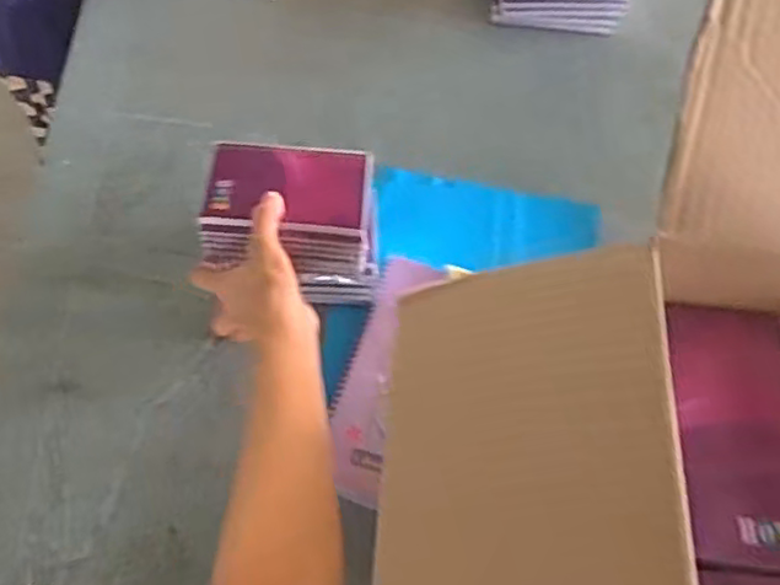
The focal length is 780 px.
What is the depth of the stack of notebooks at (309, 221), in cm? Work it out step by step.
Opposite edges: (197, 223), (373, 223)
Actual size ≈ 15.1 cm
Apparent size = 373 - 197 = 176 px
Depth = focal length × actual size / apparent size = 780 × 15.1 / 176 = 66.9 cm
